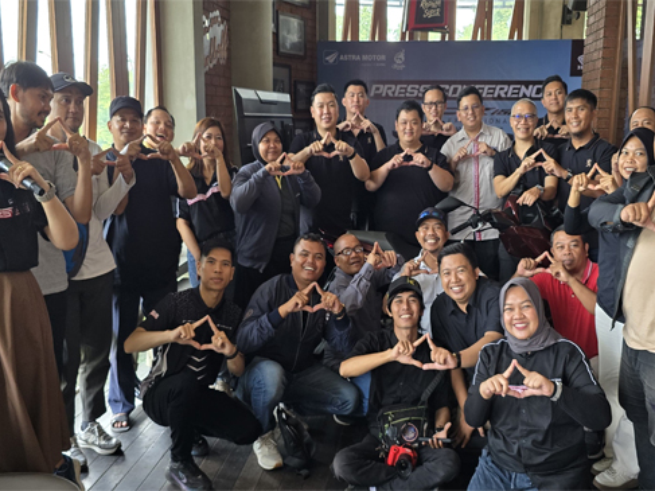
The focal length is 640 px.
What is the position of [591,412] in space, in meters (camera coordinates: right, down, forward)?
(1.05, 0.67, 2.49)

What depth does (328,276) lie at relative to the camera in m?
3.90

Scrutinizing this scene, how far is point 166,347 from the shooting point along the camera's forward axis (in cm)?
316

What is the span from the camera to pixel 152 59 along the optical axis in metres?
6.32

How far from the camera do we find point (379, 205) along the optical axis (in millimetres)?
4062

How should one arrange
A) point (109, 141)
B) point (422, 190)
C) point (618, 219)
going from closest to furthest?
point (618, 219)
point (422, 190)
point (109, 141)

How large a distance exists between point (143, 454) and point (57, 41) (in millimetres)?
2863

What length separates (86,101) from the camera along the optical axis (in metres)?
5.05

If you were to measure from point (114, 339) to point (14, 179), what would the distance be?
5.17ft

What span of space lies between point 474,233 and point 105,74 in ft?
11.2

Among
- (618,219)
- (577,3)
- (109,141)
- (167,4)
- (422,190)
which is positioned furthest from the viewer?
(577,3)

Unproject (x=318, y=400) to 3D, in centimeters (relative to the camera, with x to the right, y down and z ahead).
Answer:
(-5, 82, 337)

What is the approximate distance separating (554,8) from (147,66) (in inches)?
297

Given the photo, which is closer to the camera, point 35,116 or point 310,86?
point 35,116

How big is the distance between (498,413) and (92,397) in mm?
2141

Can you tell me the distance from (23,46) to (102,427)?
95.2 inches

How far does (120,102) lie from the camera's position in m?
3.65

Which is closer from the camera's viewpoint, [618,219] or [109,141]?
[618,219]

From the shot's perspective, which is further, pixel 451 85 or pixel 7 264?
pixel 451 85

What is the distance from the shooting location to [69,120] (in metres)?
3.28

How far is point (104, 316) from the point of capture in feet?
11.2

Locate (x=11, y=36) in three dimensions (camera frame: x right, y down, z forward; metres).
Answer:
(-1.94, -1.28, 4.03)

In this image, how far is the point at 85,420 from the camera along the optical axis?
3483 millimetres
